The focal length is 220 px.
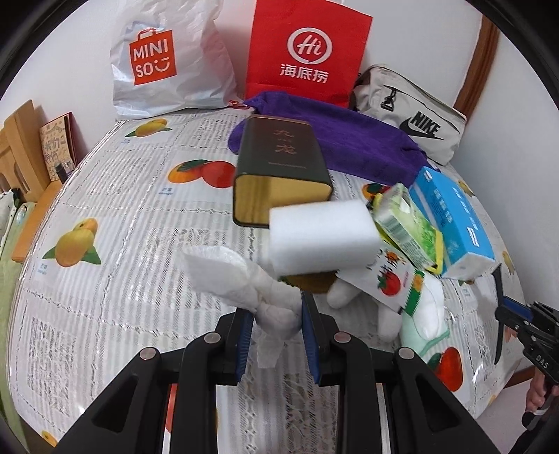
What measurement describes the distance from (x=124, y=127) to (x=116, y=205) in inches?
8.90

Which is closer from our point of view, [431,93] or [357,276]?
[357,276]

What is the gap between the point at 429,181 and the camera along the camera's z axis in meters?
0.238

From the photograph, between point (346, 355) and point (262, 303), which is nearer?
point (346, 355)

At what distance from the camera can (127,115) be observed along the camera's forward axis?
29.6 centimetres

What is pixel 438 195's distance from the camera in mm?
219

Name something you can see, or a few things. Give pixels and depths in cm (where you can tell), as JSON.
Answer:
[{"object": "MINISO bag", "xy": [164, 62]}, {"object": "dark tin box", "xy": [281, 168], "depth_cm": 15.9}, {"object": "crumpled white tissue", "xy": [245, 275], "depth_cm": 10.9}, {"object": "white sponge block", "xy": [324, 237], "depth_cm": 14.3}, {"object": "red paper bag", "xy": [306, 52]}]

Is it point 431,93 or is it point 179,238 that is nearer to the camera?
point 179,238

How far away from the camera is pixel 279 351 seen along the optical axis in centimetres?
11.7

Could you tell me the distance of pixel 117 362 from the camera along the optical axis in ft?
0.354

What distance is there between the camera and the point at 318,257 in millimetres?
148

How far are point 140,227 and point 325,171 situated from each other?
0.588 ft

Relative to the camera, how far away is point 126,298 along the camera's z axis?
0.452ft

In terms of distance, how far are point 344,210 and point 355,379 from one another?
0.429ft

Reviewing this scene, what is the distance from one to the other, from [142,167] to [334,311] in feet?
0.911

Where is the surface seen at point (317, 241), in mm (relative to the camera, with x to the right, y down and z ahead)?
(28, -1, 142)

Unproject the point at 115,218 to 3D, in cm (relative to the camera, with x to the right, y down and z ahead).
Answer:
(-17.0, -2.5, 17.9)

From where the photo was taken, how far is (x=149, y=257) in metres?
0.164
